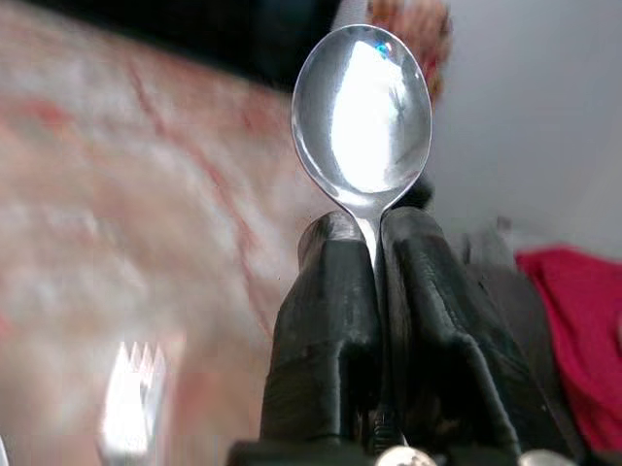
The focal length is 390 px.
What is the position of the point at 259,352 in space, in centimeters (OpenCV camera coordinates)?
(-3.5, 8.0, 25.7)

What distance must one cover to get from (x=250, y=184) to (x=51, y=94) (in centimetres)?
24.8

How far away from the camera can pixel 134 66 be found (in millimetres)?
619

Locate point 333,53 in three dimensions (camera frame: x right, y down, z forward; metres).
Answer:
(0.006, -0.051, 0.110)

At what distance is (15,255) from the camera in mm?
246

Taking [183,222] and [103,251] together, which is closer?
[103,251]

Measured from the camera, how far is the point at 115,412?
19.4 centimetres

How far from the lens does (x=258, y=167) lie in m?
0.483

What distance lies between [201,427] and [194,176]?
0.883ft

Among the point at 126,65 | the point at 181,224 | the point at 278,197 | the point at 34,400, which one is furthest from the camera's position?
the point at 126,65

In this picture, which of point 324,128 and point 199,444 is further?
point 199,444

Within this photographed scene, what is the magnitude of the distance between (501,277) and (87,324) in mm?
885

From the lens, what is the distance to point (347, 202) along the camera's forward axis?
107 mm

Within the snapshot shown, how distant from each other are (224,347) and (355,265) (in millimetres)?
202

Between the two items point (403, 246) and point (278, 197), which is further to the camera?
point (278, 197)

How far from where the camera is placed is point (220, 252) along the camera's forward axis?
0.325m

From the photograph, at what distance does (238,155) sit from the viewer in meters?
0.489

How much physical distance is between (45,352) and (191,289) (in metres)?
0.095

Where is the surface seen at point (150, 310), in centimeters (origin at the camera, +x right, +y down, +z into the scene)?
(-10.5, 5.1, 25.2)

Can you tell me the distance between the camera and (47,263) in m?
0.250

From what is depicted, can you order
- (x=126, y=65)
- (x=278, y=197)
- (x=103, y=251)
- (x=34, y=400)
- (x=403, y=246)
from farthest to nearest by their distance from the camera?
(x=126, y=65), (x=278, y=197), (x=103, y=251), (x=34, y=400), (x=403, y=246)

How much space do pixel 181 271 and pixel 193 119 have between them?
0.306m

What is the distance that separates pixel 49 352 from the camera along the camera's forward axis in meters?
0.206
